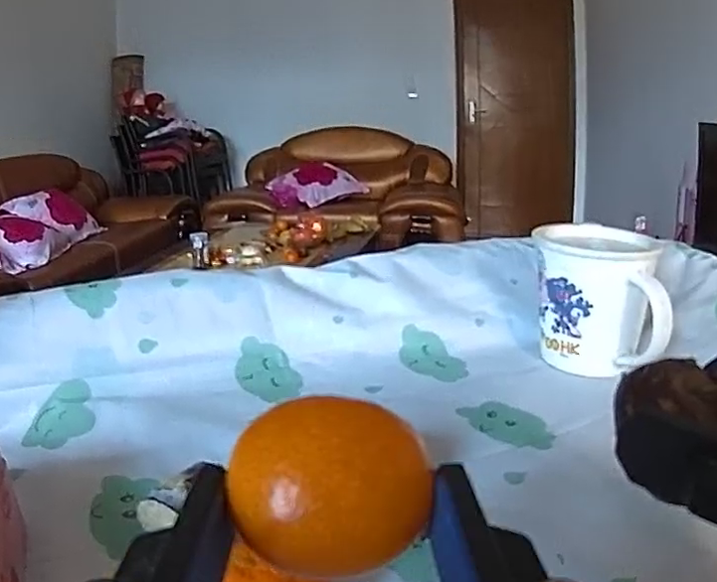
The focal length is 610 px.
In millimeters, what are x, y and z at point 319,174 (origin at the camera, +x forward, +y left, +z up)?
(3633, 231, 708)

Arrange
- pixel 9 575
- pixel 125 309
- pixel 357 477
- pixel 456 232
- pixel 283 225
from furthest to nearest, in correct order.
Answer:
pixel 456 232
pixel 283 225
pixel 125 309
pixel 9 575
pixel 357 477

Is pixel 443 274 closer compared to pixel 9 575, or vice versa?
pixel 9 575

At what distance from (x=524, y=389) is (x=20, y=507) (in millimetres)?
324

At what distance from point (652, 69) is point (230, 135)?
2969 millimetres

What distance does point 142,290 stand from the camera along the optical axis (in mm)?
437

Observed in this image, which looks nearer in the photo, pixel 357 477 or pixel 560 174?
pixel 357 477

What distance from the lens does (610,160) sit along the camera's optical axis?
3738mm

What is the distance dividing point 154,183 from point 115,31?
1467 mm

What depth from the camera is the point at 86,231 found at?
289.3 centimetres

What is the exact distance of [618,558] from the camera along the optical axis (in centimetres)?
23.1

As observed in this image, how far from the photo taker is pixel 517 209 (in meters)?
4.382

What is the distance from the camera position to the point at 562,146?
13.893 ft

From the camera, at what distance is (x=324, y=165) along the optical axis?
3723 mm

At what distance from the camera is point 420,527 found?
4.19 inches

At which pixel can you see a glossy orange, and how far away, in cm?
[331,487], 10.0 cm

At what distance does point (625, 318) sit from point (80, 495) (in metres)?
0.364

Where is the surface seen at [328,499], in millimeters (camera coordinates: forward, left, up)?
(99, 5, -35)
